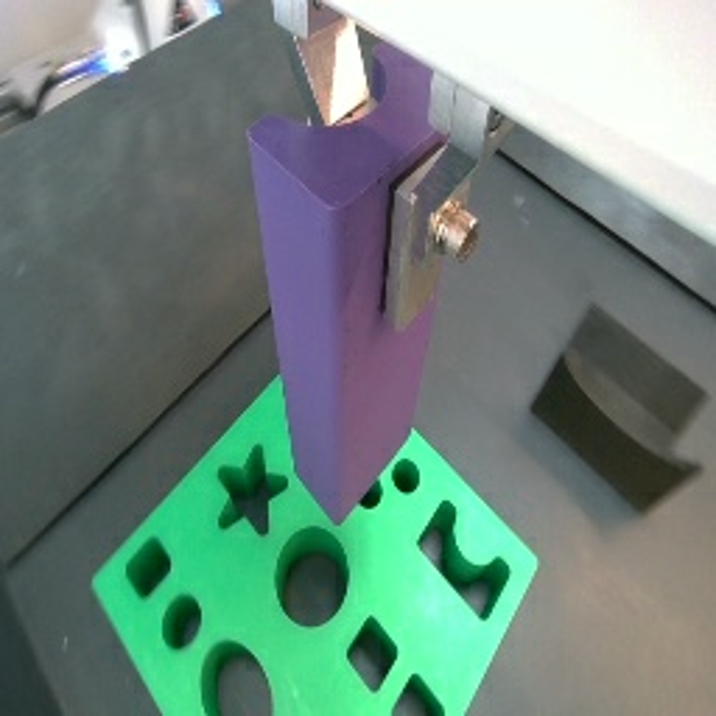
Input: What's the camera's distance to the tall purple bar?
Output: 13.2 centimetres
Input: How much extra depth does the spot at pixel (457, 633) have over the spot at pixel (342, 432)?
Output: 12.3 centimetres
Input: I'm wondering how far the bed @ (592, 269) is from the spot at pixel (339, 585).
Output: not found
Input: The spot at pixel (174, 236): less than 90 centimetres from camera? (yes/no)
Output: yes
Input: At which pixel can you see a green board, and how far away, in centimeters?
Output: (197, 574), 30.8 centimetres
